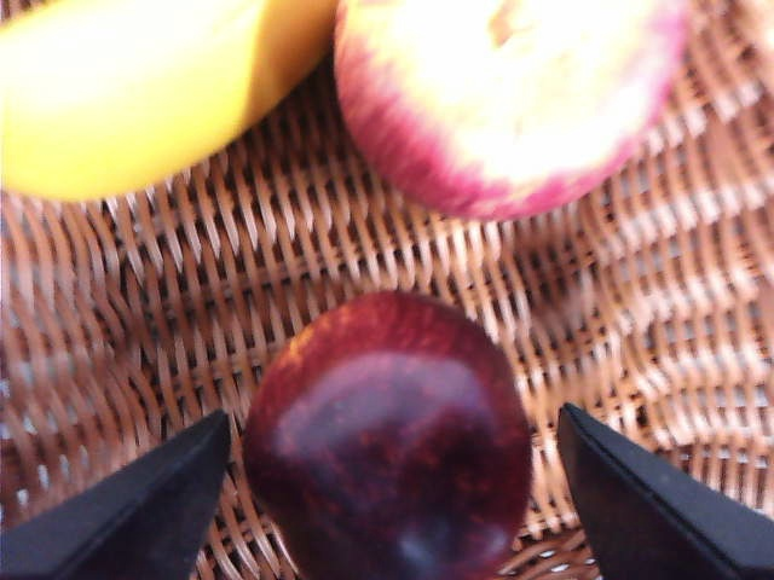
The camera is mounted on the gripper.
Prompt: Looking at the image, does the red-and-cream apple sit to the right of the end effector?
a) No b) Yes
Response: b

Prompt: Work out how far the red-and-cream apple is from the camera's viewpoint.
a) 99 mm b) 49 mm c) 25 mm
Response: a

